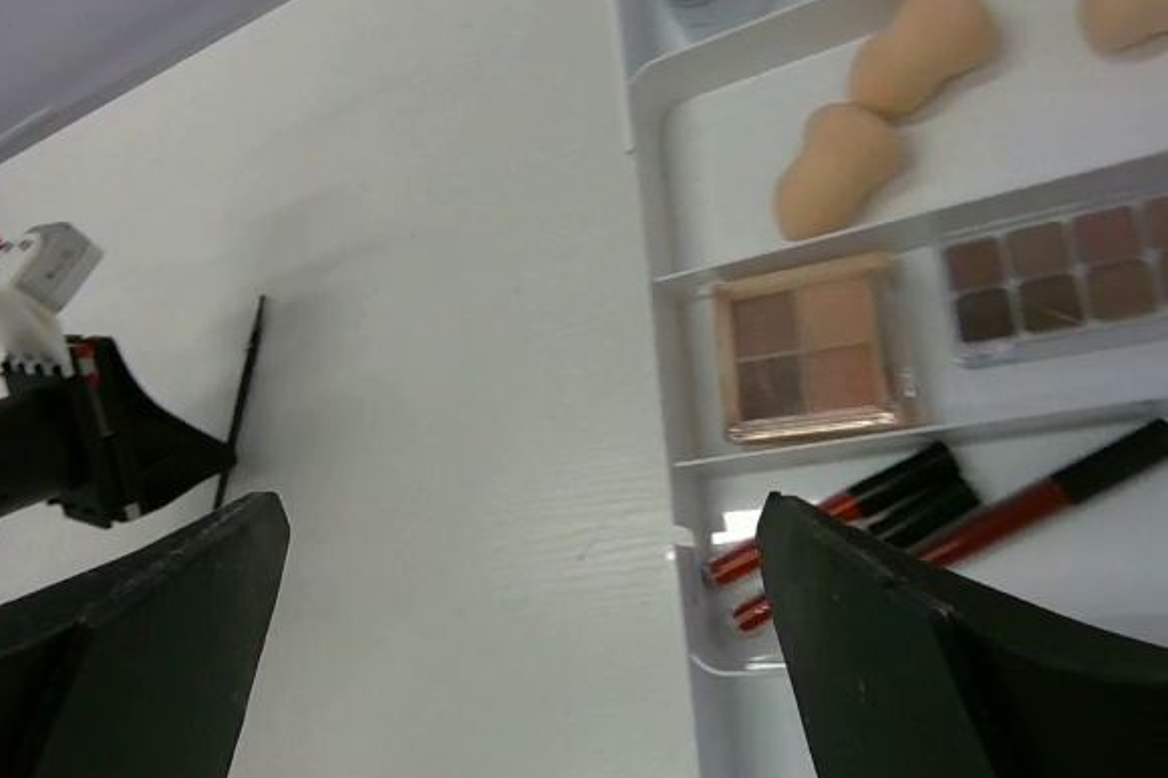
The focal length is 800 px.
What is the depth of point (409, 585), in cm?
41.3
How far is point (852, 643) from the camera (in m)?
0.10
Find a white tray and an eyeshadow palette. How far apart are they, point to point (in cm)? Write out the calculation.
White tray: at (1058, 127), depth ≈ 29.7 cm
Eyeshadow palette: at (1076, 283), depth ≈ 27.9 cm
Offset in the image plane ≈ 6.2 cm
Depth offset = 29.7 - 27.9 = 1.8 cm
Distance = √(offset in the image plane² + depth offset²) = √(6.2² + 1.8²) = 6.5 cm
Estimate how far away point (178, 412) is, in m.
0.54
